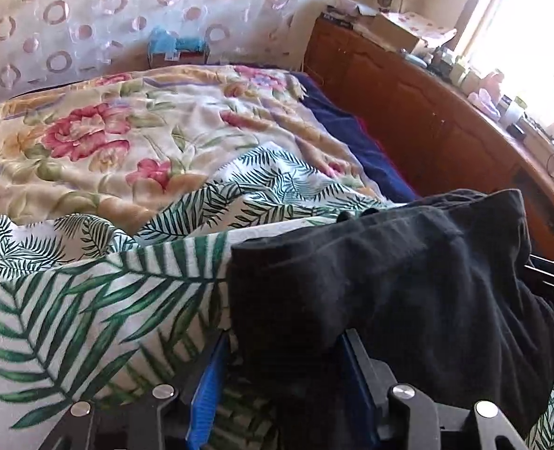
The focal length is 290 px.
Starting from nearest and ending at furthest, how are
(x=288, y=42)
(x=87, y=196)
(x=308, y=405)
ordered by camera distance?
(x=308, y=405)
(x=87, y=196)
(x=288, y=42)

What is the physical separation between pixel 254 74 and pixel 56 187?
0.822m

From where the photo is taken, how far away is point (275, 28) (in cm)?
154.6

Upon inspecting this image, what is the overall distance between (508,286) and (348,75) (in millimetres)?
1677

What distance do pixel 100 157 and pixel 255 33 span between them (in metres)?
1.440

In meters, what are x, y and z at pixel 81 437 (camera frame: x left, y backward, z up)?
(0.052, -0.046, -0.051)

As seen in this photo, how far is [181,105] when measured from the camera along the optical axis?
757mm

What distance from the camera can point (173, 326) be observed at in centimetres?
12.2

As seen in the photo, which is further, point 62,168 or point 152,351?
point 62,168

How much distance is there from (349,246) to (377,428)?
7.8 cm

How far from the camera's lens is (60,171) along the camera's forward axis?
0.496m

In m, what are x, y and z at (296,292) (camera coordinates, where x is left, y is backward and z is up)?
(-0.007, -0.102, -0.024)

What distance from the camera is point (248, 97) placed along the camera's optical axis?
872 millimetres

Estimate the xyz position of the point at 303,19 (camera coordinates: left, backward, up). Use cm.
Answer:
(-16.3, -157.2, 138.2)

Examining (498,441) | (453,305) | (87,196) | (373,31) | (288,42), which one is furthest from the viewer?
(288,42)

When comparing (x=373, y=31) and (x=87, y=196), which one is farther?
(x=373, y=31)

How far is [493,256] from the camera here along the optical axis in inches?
6.11

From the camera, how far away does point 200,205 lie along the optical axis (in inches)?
17.88

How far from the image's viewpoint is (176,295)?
132mm

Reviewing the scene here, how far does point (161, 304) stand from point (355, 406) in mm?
98

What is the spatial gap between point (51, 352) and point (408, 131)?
1488mm

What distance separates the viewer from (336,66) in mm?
1588

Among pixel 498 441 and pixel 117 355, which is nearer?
pixel 498 441
